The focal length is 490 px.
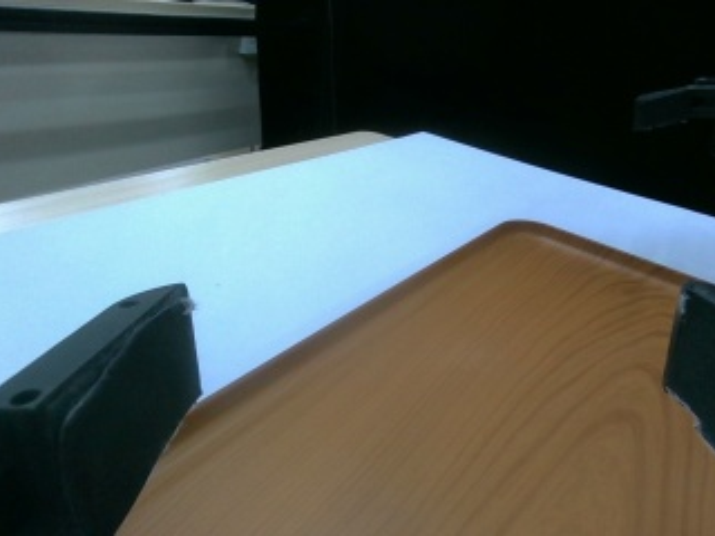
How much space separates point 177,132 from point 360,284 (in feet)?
4.809

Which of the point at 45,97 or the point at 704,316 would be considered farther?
the point at 45,97

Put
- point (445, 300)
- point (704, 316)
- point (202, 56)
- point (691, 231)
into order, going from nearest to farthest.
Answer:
point (704, 316) → point (445, 300) → point (691, 231) → point (202, 56)

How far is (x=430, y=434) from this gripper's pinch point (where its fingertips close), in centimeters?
12.0

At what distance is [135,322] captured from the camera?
2.95 inches

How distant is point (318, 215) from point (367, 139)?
1.044ft

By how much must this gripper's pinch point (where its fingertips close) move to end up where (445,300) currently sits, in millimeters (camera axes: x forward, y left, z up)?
(196, -41, -13)

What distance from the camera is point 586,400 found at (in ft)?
0.776

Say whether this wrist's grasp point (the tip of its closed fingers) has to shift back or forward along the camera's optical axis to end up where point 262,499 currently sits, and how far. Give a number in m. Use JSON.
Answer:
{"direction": "forward", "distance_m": 0.066}

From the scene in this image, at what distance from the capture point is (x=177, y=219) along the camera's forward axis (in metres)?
0.378

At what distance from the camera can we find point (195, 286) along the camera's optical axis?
11.92 inches

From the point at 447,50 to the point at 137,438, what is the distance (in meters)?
1.387

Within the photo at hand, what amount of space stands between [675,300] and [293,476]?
29.5cm

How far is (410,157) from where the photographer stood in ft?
1.902

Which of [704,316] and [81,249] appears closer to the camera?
[704,316]

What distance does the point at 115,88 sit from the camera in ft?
4.557

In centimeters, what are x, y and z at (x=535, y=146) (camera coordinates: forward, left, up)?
(120.2, -44.9, 30.8)

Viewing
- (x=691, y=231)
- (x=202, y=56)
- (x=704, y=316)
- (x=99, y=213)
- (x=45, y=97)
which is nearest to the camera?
(x=704, y=316)

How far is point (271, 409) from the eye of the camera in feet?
0.710

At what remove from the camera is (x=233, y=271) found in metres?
0.322

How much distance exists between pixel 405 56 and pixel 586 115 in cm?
54.8

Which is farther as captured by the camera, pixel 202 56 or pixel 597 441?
pixel 202 56

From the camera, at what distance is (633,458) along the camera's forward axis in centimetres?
20.7

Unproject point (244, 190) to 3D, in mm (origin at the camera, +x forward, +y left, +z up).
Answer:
(440, 100, 69)

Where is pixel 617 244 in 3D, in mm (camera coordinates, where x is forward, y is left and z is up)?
(416, -230, 21)

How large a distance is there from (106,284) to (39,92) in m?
1.240

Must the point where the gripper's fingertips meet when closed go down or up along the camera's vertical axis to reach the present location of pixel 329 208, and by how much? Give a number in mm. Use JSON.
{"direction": "up", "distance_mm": 59}
